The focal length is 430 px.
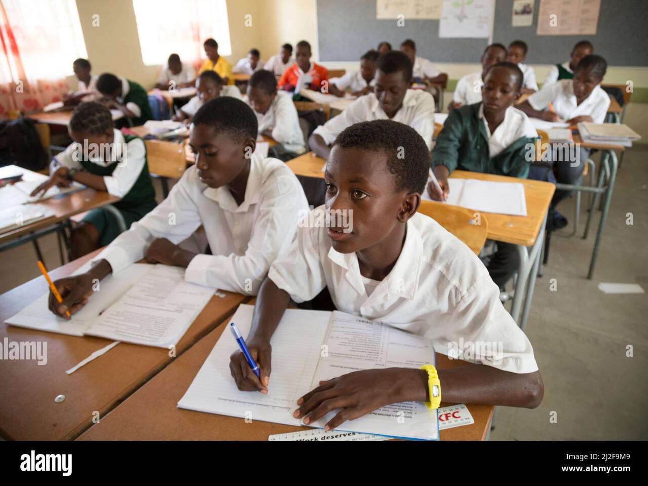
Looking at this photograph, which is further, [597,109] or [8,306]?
[597,109]

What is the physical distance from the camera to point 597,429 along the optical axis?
1.66m

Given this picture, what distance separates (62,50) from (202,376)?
603 centimetres

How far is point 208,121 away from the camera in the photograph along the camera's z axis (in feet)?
4.70

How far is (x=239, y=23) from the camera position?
7.80m

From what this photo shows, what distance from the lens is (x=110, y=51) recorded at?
5.86 m

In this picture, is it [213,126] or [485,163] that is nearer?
[213,126]

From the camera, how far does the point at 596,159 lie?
16.7ft

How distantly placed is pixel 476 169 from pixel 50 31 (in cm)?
543

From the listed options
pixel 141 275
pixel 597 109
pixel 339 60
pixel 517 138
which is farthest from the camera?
pixel 339 60

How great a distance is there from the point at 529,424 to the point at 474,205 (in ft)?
2.97

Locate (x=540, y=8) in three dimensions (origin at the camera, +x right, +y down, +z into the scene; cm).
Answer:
(286, -310, 567)

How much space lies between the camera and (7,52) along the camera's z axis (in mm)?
4815

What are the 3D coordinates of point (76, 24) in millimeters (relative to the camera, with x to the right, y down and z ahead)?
(-3133, -2769, 5431)

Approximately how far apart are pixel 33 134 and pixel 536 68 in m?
6.32

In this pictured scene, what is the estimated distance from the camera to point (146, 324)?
1.07 m

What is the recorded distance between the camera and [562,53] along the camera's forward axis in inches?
227

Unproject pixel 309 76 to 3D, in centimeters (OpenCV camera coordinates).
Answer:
(-19, -220, 565)

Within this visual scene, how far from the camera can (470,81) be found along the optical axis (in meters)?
4.98

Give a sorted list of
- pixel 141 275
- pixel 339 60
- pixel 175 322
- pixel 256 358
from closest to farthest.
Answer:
1. pixel 256 358
2. pixel 175 322
3. pixel 141 275
4. pixel 339 60

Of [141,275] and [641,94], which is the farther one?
[641,94]

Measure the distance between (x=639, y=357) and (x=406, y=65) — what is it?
200cm

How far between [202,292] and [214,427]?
499 mm
